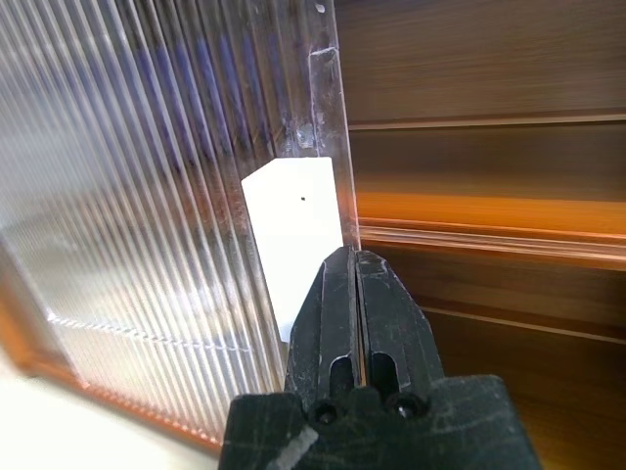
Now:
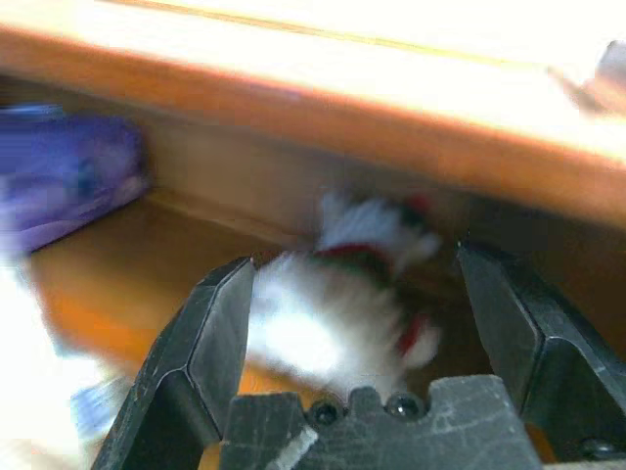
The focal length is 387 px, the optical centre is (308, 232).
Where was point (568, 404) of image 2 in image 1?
on the gripper
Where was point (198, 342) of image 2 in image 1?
on the gripper
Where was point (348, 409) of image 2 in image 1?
on the gripper
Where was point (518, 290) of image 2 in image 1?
on the gripper
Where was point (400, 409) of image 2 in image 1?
on the gripper
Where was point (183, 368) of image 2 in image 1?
on the gripper
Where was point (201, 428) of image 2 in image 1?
on the gripper
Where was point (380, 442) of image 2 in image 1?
on the gripper
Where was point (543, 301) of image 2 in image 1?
on the gripper
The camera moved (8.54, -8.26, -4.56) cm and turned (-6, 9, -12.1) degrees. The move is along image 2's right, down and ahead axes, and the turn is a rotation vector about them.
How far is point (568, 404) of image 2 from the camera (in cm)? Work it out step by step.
In image 1: it moves with the camera, so can't triangulate
Depth by eye ≈ 6.8 cm
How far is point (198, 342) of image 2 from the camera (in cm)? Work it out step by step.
In image 1: it moves with the camera, so can't triangulate
Depth by eye ≈ 7.4 cm
